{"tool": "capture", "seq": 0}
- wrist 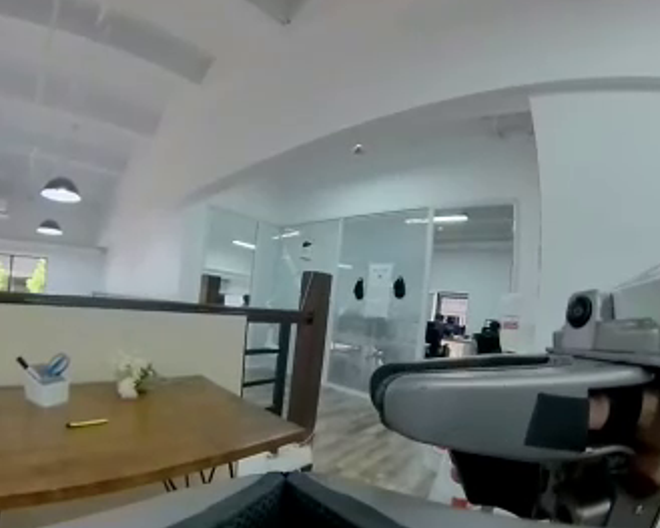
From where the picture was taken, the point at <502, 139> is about 3.12 m away.
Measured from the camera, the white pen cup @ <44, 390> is 0.51 m away.
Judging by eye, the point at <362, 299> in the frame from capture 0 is 3.81 m from the camera.
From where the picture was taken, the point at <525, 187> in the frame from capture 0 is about 2.95 m away.
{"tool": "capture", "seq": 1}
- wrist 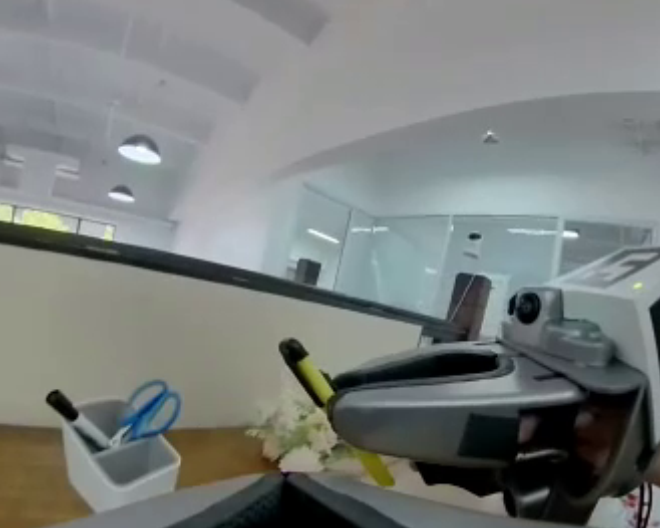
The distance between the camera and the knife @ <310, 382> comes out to 0.12 m.
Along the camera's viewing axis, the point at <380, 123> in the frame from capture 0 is 1.81 m out.
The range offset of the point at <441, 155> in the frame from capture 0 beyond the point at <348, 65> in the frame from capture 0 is 1.50 m.
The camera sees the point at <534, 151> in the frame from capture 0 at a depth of 2.92 m.
